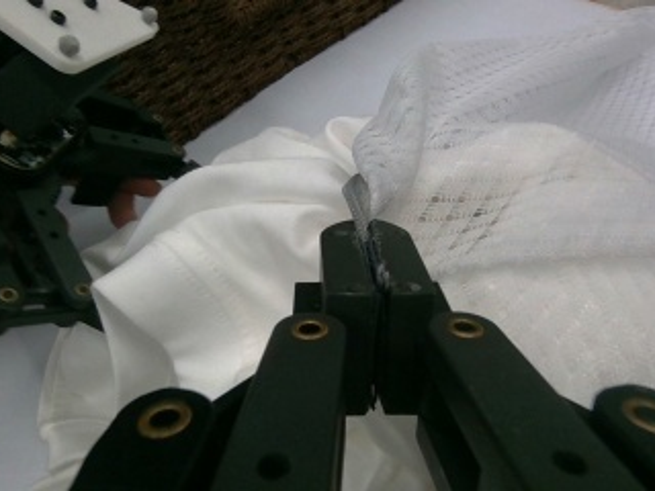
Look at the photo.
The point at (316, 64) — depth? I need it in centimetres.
35.8 centimetres.

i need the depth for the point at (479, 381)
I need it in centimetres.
6.1 centimetres.

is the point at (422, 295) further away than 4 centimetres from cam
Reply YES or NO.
YES.

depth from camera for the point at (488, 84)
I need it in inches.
9.0 inches.

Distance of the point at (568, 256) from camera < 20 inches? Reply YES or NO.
YES.

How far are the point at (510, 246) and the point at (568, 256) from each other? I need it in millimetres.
27 millimetres.

